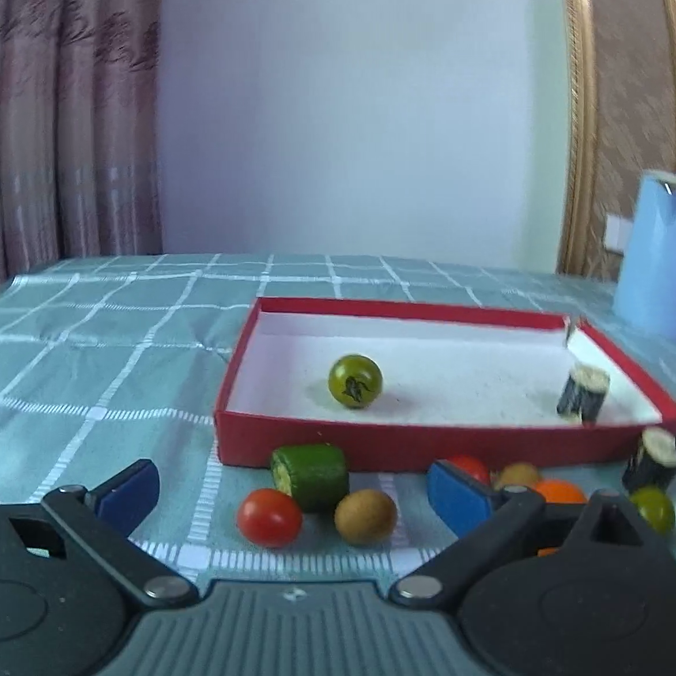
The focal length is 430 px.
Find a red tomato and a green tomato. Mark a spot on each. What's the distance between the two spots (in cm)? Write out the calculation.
Red tomato: at (269, 516), depth ≈ 16.8 cm
Green tomato: at (355, 381), depth ≈ 26.1 cm
Offset in the image plane ≈ 7.0 cm
Depth offset = 26.1 − 16.8 = 9.3 cm
Distance = √(offset in the image plane² + depth offset²) = √(7.0² + 9.3²) = 11.6 cm
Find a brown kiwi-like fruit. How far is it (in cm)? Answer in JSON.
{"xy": [365, 515], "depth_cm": 16.7}
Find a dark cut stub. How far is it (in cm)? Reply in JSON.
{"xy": [582, 392], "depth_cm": 24.7}
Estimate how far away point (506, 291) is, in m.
0.55
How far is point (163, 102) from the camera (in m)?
1.14
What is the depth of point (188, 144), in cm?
118.3
